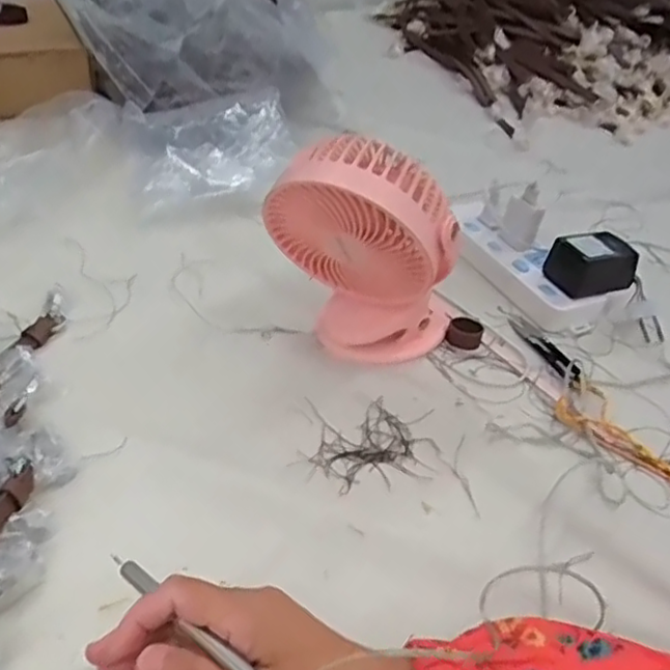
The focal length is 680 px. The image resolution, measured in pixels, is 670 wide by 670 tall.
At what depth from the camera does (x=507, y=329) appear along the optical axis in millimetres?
629

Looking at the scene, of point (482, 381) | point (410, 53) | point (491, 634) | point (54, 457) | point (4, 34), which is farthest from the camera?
point (410, 53)

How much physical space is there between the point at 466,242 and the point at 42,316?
16.31 inches

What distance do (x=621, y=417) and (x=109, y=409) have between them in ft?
1.32

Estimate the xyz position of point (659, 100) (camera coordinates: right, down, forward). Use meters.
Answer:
(0.500, -0.363, 1.055)

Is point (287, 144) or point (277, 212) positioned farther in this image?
point (287, 144)

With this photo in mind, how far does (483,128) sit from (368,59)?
0.939 ft

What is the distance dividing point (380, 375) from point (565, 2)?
854mm

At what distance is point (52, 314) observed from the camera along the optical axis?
58.6 centimetres

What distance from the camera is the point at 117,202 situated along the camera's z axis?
2.326 ft

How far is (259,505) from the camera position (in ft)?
1.55

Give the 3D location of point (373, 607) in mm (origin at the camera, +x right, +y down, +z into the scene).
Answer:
(24, 165, 413)

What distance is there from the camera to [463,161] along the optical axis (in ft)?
3.27

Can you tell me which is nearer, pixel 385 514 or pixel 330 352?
pixel 385 514

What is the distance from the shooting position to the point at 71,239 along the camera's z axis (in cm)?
67.2

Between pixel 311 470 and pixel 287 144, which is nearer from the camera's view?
pixel 311 470

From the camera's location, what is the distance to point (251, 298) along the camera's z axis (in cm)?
63.0

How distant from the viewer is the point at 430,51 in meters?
1.15

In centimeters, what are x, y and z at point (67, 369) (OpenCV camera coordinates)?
(-21.3, 2.8, 54.5)

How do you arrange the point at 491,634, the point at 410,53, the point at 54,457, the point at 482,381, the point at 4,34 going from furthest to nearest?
the point at 410,53, the point at 4,34, the point at 482,381, the point at 54,457, the point at 491,634

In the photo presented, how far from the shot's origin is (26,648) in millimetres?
380

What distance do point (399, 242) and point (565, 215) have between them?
447 millimetres

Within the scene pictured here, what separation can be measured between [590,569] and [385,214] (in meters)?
0.27
